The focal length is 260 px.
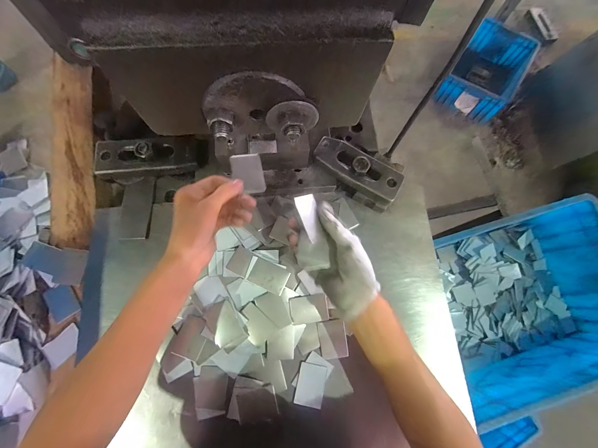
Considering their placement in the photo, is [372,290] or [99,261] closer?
[372,290]

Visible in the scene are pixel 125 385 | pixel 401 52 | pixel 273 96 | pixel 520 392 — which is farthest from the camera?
pixel 401 52

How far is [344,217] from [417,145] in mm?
1232

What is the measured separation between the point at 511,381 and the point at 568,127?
1361 mm

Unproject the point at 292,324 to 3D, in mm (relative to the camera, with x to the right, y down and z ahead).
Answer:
(-9, 131, 340)

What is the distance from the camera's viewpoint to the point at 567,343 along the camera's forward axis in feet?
1.917

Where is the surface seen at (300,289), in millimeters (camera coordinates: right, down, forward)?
(1, 88, 348)

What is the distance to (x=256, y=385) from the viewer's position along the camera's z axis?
32.9 cm

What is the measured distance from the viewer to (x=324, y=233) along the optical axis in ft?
0.983

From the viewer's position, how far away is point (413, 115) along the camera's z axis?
46.6 cm

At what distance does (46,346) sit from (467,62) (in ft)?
6.102

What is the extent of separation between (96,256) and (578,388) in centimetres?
81.3

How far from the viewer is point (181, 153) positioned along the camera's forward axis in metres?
0.363

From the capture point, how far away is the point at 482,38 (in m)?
1.442

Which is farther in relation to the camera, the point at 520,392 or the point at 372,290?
the point at 520,392

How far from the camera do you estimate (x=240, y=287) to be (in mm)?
345

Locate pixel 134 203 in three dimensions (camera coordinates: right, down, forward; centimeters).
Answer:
(-24.1, -3.0, 38.2)

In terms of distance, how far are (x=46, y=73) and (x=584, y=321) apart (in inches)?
46.86

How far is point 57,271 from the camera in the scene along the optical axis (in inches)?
14.18

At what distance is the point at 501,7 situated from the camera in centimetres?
138.8

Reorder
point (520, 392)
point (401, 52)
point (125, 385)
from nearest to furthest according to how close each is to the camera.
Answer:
point (125, 385)
point (520, 392)
point (401, 52)

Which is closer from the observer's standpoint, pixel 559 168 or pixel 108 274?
pixel 108 274

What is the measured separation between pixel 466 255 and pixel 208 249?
1.948 feet
